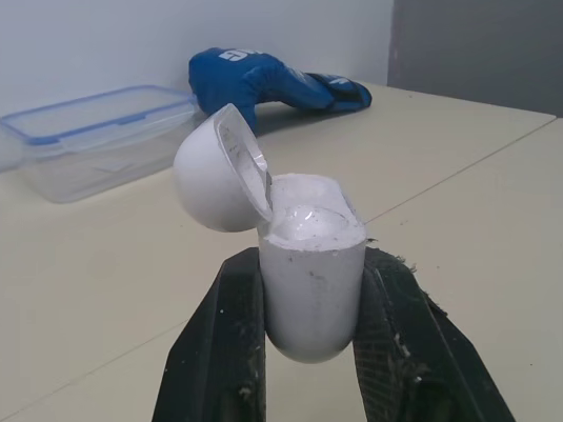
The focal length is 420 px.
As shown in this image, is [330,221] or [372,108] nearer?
[330,221]

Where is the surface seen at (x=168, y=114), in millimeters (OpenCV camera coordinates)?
(-131, -112, 480)

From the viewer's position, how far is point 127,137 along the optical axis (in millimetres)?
450

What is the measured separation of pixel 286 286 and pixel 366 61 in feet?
2.902

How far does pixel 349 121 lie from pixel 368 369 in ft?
1.922

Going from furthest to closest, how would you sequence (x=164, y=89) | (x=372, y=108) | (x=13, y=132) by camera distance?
(x=372, y=108) > (x=164, y=89) > (x=13, y=132)

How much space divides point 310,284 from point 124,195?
1.363 ft

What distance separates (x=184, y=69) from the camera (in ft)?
2.036

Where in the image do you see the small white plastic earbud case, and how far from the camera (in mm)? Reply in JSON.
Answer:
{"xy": [309, 288], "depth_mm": 74}

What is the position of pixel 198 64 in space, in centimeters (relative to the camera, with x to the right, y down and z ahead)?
(-11.4, -20.0, 57.0)

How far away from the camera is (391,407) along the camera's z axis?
6.4 centimetres

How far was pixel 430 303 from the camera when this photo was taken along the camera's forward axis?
2.77 inches

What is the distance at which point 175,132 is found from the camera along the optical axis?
497 mm

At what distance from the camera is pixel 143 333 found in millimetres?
259

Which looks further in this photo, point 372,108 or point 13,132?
point 372,108

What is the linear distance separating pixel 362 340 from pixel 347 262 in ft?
0.054

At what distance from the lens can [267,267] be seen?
77 millimetres

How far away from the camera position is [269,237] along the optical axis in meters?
0.075
